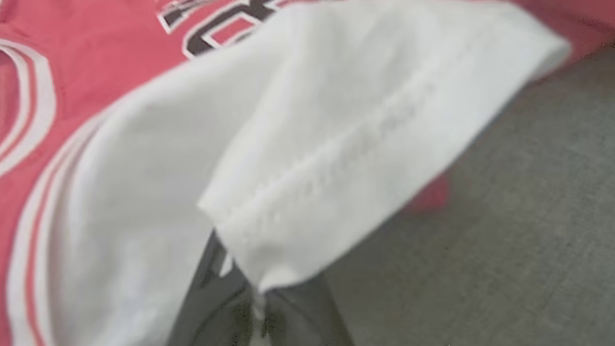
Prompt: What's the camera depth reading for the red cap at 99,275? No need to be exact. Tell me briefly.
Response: No red cap in view, so I can't say.

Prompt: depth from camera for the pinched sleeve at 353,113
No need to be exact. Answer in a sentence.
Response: The range from the camera to the pinched sleeve at 353,113 is 0.08 m.

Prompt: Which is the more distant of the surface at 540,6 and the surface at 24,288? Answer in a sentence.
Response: Between the surface at 540,6 and the surface at 24,288, the greater distance from the camera belongs to the surface at 540,6.

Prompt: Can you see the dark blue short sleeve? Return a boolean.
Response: False

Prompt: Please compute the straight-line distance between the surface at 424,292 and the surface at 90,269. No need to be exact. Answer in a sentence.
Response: The direct distance between the surface at 424,292 and the surface at 90,269 works out to 0.08 m.

